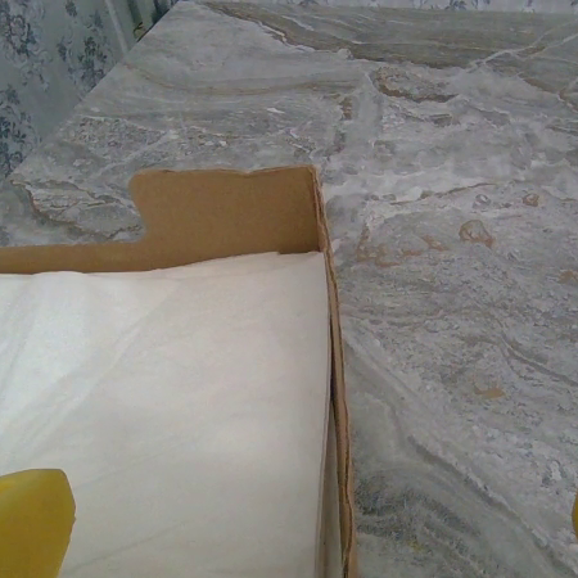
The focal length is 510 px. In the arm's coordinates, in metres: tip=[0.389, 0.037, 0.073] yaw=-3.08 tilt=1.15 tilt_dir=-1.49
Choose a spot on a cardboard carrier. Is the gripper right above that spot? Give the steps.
Cardboard carrier: at (201, 215)
Where the gripper would land: (326, 536)
Offset right in the picture ≈ -0.042 m
Offset up in the picture ≈ 0.103 m
Picture right, in the arm's axes = (cos(yaw), sin(yaw)) = (cos(-3.08), sin(-3.08)) = (-0.998, -0.062)
Picture up, in the arm's axes = (-sin(yaw), cos(yaw)) = (0.062, -0.998)
Move = offset right * picture right + offset up * picture up = -0.042 * (-0.998, -0.062) + 0.103 * (0.062, -0.998) = (0.048, -0.100) m
Target = tip + move = (0.389, 0.037) + (0.048, -0.100) = (0.437, -0.063) m
Distance to move = sqrt(0.048^2 + (-0.100)^2) = 0.111 m
Lined up (within 0.02 m)? 0.111 >= 0.02, so no
